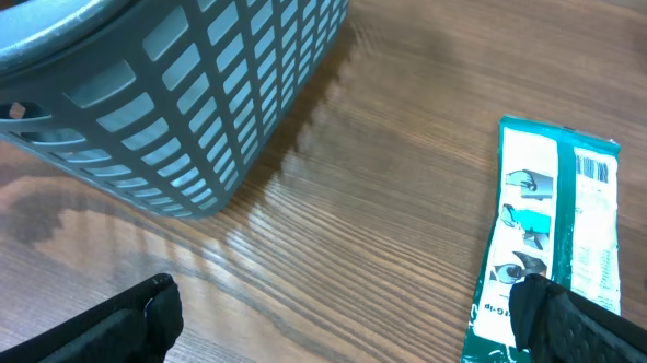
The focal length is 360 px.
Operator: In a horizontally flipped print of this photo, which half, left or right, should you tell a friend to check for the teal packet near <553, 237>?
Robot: Left.
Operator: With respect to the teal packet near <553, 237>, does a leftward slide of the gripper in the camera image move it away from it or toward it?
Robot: Away from it.
